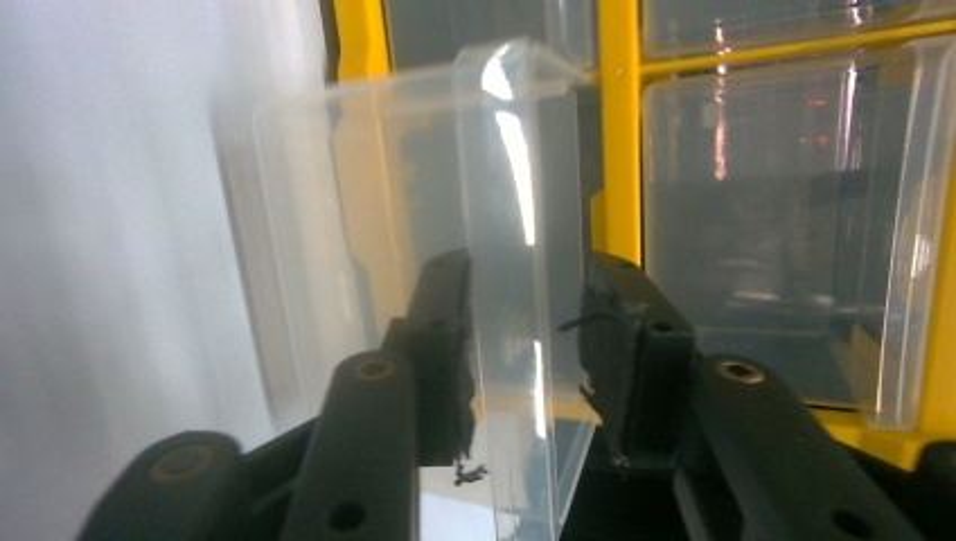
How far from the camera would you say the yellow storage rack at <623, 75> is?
about 6.3 inches
